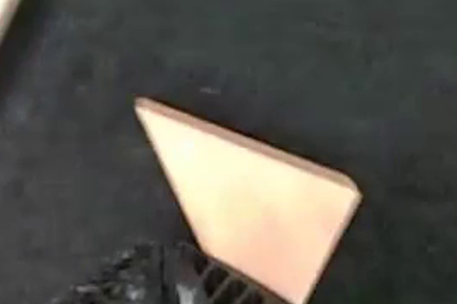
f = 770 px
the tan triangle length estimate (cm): 3
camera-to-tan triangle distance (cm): 12
